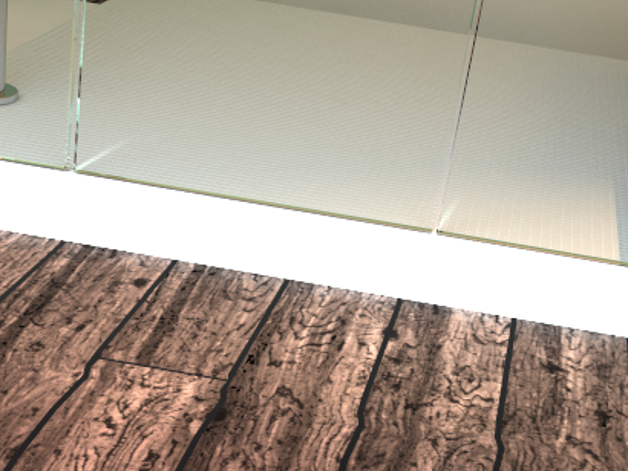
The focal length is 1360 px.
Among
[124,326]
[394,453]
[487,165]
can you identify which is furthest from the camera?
[487,165]

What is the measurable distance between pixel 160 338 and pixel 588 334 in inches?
30.8

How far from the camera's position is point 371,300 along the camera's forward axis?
2.47 meters

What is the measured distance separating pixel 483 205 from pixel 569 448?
56cm

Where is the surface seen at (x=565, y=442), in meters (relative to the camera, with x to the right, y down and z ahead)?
(0.38, 0.32, 2.04)

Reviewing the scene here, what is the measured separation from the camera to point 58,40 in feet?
8.04

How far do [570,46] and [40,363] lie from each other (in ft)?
3.32

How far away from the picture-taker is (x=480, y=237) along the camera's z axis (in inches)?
96.4

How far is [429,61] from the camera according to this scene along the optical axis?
2344mm

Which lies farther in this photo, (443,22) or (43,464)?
(443,22)

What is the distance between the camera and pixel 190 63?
7.94 feet

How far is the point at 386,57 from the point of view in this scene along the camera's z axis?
2.35 meters

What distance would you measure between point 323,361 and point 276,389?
0.45ft

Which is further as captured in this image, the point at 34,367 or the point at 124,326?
the point at 124,326

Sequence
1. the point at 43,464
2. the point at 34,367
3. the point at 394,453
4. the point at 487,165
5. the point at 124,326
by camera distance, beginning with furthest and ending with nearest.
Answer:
the point at 487,165, the point at 124,326, the point at 34,367, the point at 394,453, the point at 43,464

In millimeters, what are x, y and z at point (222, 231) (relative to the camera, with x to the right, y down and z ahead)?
(-165, -6, 2505)

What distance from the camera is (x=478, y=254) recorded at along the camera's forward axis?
95.8 inches

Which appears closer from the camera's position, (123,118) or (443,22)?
(443,22)

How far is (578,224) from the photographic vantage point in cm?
240

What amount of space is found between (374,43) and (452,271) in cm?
43

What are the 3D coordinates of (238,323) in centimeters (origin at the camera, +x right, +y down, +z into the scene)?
(-13, 15, 231)

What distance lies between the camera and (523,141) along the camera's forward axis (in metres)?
2.36

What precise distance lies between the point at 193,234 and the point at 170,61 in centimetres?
32
